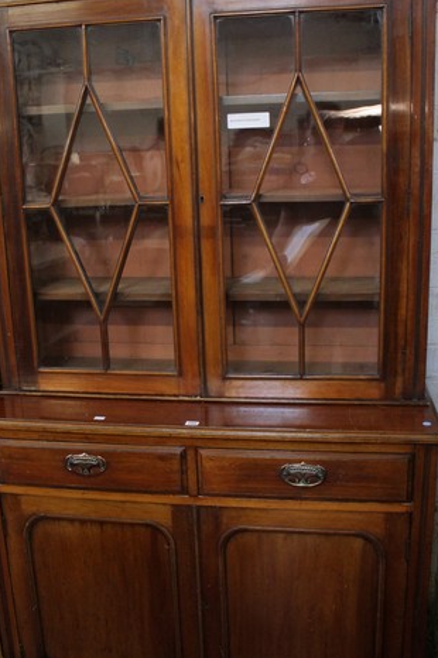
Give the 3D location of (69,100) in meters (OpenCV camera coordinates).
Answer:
(-0.38, -0.58, 1.63)

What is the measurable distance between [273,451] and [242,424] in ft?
0.32

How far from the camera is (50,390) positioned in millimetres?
1783

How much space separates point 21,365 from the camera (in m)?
1.78

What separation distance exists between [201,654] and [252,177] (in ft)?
4.09

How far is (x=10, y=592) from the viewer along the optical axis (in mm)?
1798

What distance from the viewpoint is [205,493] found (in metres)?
1.63

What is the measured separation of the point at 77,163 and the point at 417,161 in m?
0.84

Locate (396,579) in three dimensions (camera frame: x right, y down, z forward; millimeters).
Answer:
(434, 613, 1626)

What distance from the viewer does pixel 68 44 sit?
159cm

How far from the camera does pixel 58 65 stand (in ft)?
5.29

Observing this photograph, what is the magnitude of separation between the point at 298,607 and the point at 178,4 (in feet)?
4.94

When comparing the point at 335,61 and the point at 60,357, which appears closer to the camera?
the point at 335,61

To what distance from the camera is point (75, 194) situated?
170 centimetres

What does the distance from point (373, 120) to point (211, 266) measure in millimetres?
522

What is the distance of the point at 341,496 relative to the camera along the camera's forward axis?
159 cm

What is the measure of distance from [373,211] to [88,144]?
2.42ft

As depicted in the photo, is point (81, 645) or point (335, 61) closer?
point (335, 61)

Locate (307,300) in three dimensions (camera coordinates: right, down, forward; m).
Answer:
(0.23, -0.07, 1.67)

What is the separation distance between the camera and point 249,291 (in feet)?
5.57
